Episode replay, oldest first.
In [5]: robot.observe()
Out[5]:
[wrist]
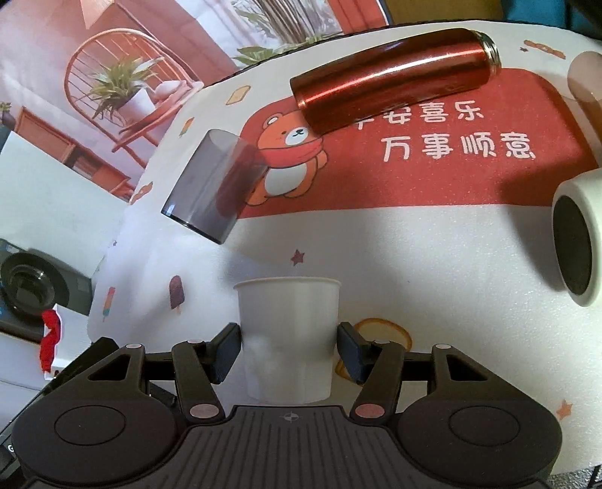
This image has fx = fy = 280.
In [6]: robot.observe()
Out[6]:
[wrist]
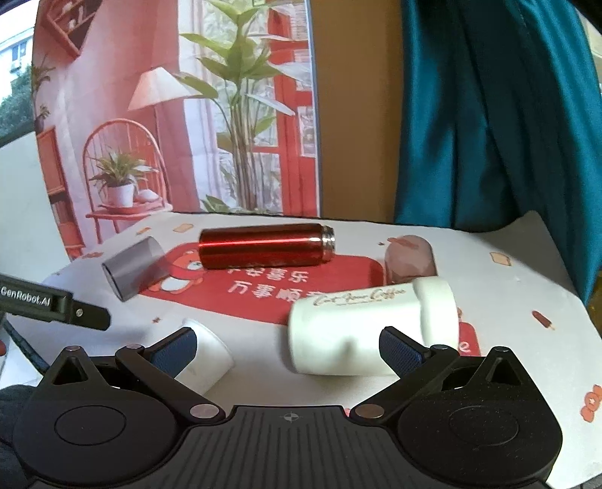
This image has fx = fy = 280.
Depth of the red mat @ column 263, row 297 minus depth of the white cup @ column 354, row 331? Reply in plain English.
How much farther the red mat @ column 263, row 297 is than the white cup @ column 354, row 331 from the camera: 15.6 cm.
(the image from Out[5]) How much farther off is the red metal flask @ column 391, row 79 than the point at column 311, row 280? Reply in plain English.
Relative to the point at column 311, row 280, the red metal flask @ column 391, row 79 is further back by 6.9 cm.
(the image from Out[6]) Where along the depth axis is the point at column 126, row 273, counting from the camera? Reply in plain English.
The picture puts the point at column 126, row 273 at a depth of 35.7 cm.
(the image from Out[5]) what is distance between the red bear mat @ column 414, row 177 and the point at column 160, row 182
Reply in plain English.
Taking depth into account, the red bear mat @ column 414, row 177 and the point at column 160, row 182 are 36.0 cm apart.
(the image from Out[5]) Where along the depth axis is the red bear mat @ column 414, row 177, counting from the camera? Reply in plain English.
The camera is separated from the red bear mat @ column 414, row 177 by 19.3 cm.
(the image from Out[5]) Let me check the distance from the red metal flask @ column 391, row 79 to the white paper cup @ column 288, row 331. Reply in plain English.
The vector from the red metal flask @ column 391, row 79 to the white paper cup @ column 288, row 331 has a length of 21.5 cm.
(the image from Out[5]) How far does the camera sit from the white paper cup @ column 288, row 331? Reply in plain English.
The picture puts the white paper cup @ column 288, row 331 at a depth of 11.7 cm.
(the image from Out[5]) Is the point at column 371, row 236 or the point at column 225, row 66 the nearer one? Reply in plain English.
Of the point at column 225, row 66 and the point at column 371, row 236, the one nearer the lens is the point at column 371, row 236.
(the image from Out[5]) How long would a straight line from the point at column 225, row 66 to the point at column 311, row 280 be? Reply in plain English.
Taking depth into account, the point at column 225, row 66 and the point at column 311, row 280 are 71.0 cm apart.
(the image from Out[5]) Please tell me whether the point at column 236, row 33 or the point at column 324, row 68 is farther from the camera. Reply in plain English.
Given the point at column 236, row 33 and the point at column 324, row 68, the farther one from the lens is the point at column 236, row 33.
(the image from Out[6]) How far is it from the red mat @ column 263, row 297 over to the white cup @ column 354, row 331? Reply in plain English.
Straight-line distance, the red mat @ column 263, row 297 to the white cup @ column 354, row 331: 17.7 cm.
